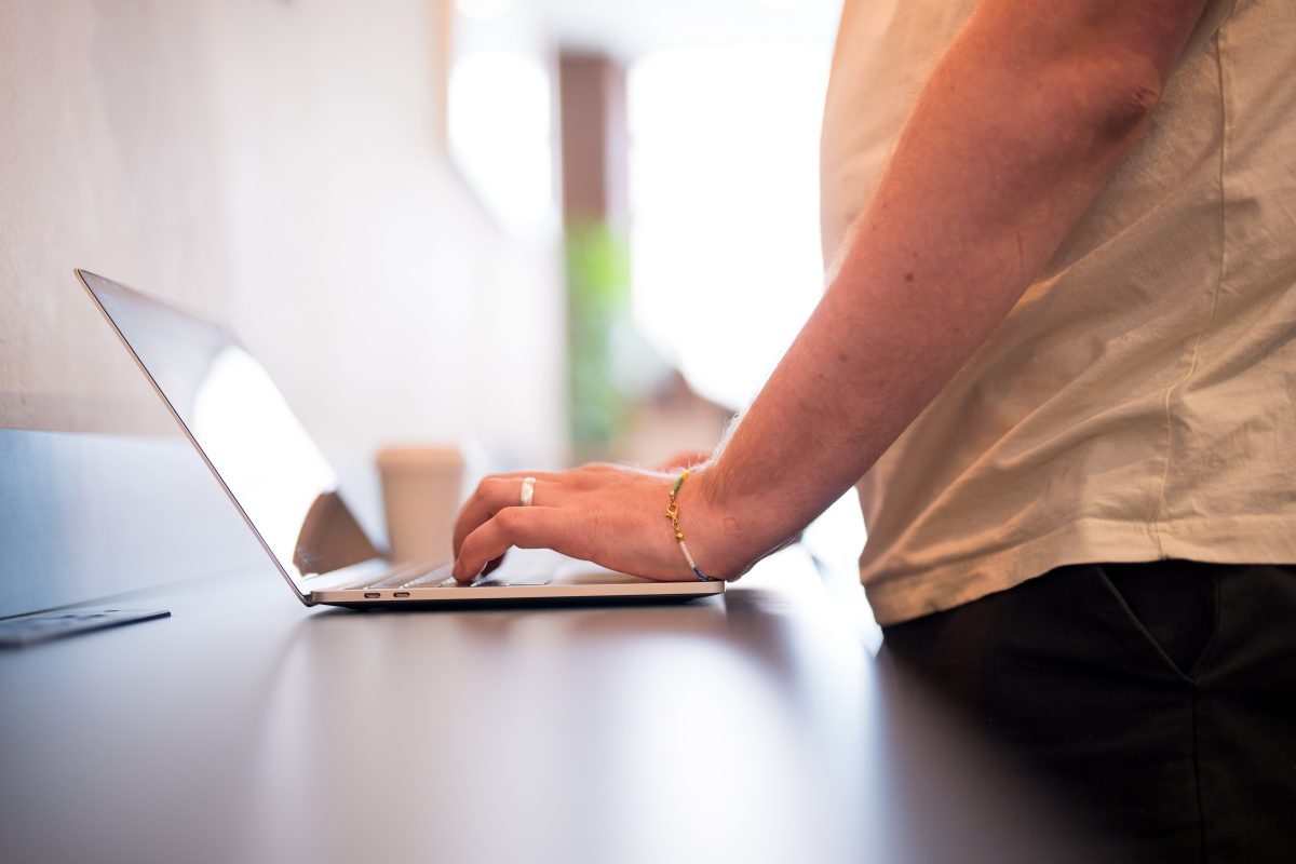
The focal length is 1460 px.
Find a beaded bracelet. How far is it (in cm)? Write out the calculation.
Pixel: (675, 526)
Edge pixels: (675, 478), (702, 580)
Size in pixels = √((702 - 675)² + (580 - 478)²) = 106 px
Real size ≈ 5.0 cm
Depth = focal length · real size / size in pixels = 1460 · 5.0 / 106 = 68.9 cm
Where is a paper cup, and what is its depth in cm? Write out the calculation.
Pixel: (421, 500)
Edge pixels: (420, 561), (421, 447)
Size in pixels = √((421 - 420)² + (561 - 447)²) = 114 px
Real size ≈ 8.7 cm
Depth = focal length · real size / size in pixels = 1460 · 8.7 / 114 = 111.4 cm
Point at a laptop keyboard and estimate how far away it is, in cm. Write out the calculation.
Pixel: (503, 576)
Edge pixels: (363, 585), (568, 559)
Size in pixels = √((568 - 363)² + (585 - 559)²) = 207 px
Real size ≈ 11.4 cm
Depth = focal length · real size / size in pixels = 1460 · 11.4 / 207 = 80.4 cm
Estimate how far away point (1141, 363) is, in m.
0.59
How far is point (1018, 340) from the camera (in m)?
0.64
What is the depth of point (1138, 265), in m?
0.59
